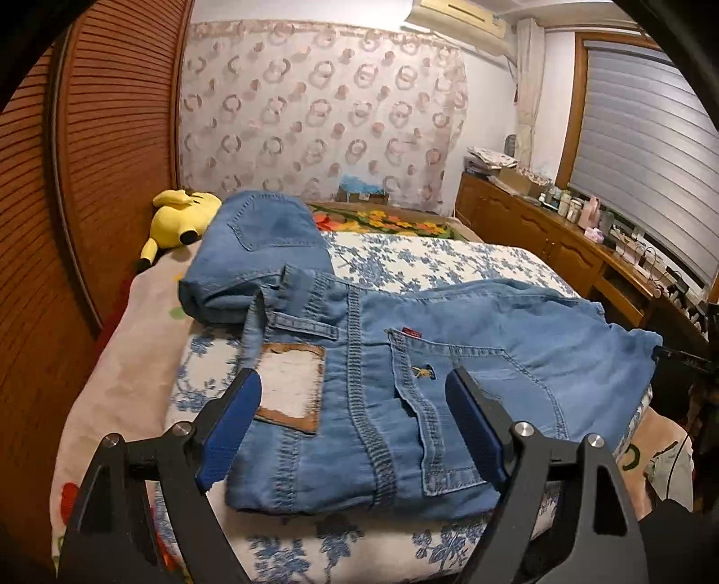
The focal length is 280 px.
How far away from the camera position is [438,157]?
6.396ft

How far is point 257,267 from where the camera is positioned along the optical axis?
26.7 cm

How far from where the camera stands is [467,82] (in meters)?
1.58

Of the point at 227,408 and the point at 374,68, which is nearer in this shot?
the point at 227,408

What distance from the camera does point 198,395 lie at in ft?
0.63

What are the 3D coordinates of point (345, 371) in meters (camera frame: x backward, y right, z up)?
(-0.204, -0.005, -0.052)

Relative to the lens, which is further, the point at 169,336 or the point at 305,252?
the point at 169,336

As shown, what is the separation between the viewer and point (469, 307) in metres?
0.30

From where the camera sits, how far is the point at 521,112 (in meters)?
1.53

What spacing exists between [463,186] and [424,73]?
102.2cm

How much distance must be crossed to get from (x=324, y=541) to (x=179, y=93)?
136.4cm

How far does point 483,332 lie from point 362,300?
0.451 feet

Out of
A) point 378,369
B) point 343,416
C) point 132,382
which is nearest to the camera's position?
point 343,416

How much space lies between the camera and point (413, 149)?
190.4cm

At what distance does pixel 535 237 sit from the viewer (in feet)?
4.77

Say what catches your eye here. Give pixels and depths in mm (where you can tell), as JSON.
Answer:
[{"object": "blue-flowered white quilt", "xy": [427, 261], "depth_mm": 434}, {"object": "slatted wardrobe", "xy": [90, 157]}, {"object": "yellow plush toy", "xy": [180, 220], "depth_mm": 747}]

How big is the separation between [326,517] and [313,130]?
2.10m

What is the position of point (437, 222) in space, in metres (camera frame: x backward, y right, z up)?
(-1.463, 0.470, 0.438)
